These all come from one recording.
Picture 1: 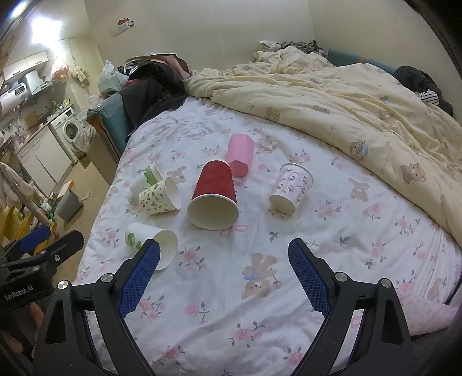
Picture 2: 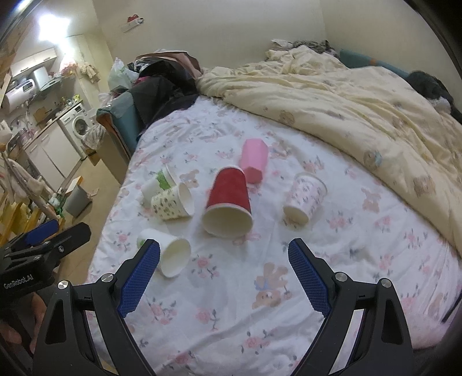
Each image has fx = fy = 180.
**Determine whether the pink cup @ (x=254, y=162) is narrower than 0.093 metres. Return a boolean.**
True

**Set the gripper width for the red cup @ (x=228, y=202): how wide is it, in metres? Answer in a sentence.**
The physical width of the red cup @ (x=228, y=202) comes out to 0.075 metres.

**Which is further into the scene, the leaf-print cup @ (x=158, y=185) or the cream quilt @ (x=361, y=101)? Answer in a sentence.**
Between the leaf-print cup @ (x=158, y=185) and the cream quilt @ (x=361, y=101), the more distant from the lens is the cream quilt.

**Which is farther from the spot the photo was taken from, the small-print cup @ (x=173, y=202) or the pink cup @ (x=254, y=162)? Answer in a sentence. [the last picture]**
Of the small-print cup @ (x=173, y=202) and the pink cup @ (x=254, y=162), the one with the larger depth is the pink cup.

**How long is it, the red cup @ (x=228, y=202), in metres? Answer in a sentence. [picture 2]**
The length of the red cup @ (x=228, y=202) is about 0.134 metres.

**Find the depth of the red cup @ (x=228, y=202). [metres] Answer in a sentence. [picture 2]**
From where the picture was taken, the red cup @ (x=228, y=202) is about 0.271 metres away.

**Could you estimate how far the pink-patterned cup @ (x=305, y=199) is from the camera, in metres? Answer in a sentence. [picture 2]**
The pink-patterned cup @ (x=305, y=199) is at a depth of 0.275 metres.

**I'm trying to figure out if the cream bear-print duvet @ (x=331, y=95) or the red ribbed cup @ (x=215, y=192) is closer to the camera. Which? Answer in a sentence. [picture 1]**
Weighing the cream bear-print duvet @ (x=331, y=95) against the red ribbed cup @ (x=215, y=192) for camera distance, the nearer is the red ribbed cup.

